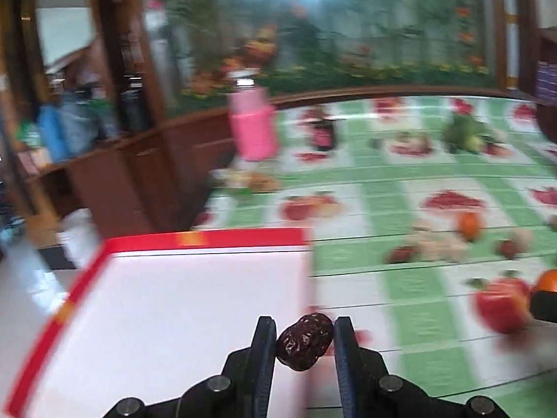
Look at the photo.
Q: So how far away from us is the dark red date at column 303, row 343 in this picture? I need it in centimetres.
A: The range from the camera to the dark red date at column 303, row 343 is 11.8 cm.
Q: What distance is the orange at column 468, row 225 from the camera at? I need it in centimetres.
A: The range from the camera to the orange at column 468, row 225 is 30.0 cm.
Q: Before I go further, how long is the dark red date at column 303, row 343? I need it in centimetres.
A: Based on the photo, the length of the dark red date at column 303, row 343 is estimated at 2.8 cm.
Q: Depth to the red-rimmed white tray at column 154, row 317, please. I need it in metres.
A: The red-rimmed white tray at column 154, row 317 is at a depth of 0.266 m.
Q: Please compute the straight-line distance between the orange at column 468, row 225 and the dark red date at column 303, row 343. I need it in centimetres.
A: The real-world distance between the orange at column 468, row 225 and the dark red date at column 303, row 343 is approximately 26.3 cm.
